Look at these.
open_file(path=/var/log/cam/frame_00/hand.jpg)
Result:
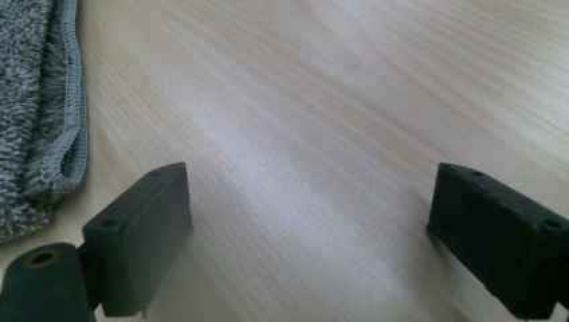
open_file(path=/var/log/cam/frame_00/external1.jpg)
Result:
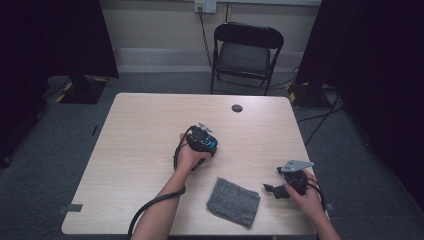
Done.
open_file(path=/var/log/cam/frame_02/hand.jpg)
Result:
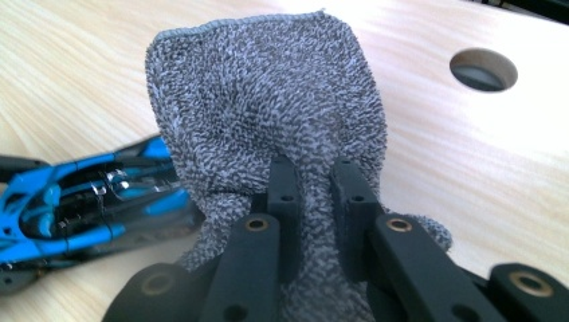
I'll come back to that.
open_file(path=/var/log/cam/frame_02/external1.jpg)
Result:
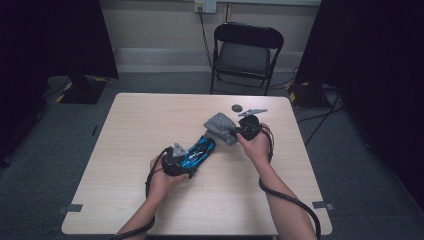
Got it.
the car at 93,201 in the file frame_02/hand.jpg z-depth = 0.170 meters
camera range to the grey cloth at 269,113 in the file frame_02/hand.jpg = 0.105 meters
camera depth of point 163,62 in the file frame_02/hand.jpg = 0.119 meters
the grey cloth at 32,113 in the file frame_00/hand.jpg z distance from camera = 0.110 meters
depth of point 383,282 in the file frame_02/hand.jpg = 0.068 meters
